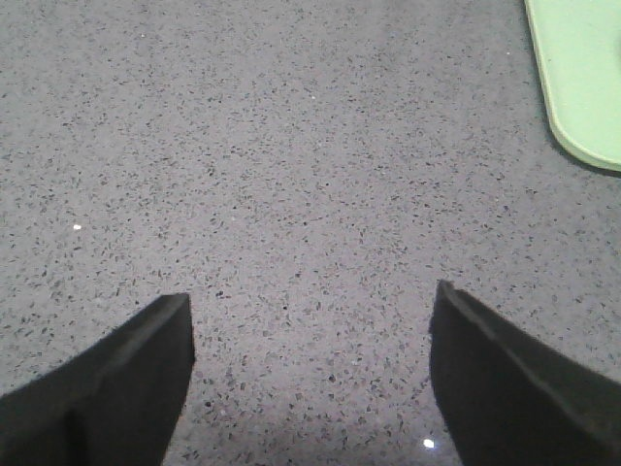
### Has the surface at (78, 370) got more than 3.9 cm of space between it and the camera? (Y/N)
Y.

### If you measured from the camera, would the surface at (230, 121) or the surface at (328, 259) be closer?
The surface at (328, 259).

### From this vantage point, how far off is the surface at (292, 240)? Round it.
26 cm.

